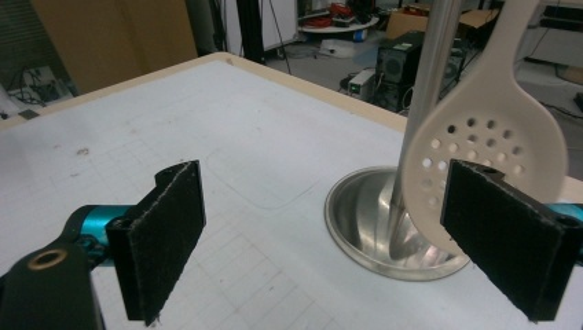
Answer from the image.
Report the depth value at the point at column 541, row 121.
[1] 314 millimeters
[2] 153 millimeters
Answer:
2
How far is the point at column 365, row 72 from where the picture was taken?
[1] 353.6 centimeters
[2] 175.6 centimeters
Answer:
2
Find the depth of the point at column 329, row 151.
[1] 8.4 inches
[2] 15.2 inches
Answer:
2
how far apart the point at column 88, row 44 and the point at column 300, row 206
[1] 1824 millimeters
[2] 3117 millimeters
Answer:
1
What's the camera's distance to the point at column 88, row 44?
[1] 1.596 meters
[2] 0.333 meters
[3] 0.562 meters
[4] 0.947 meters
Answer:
1
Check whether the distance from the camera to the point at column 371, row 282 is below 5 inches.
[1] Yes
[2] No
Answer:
2
